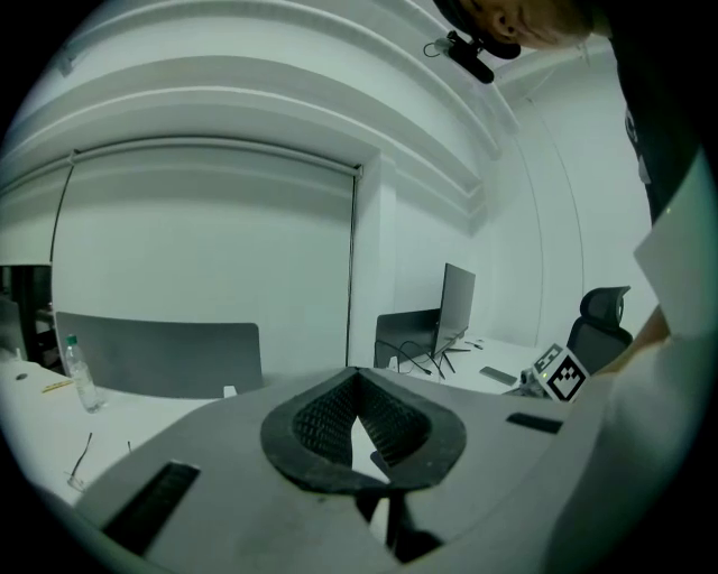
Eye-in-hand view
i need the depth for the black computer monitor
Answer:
The distance between the camera and the black computer monitor comes out to 68.9 centimeters.
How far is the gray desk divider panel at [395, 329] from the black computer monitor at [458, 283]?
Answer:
The black computer monitor at [458, 283] lies at a distance from the gray desk divider panel at [395, 329] of about 34.8 centimeters.
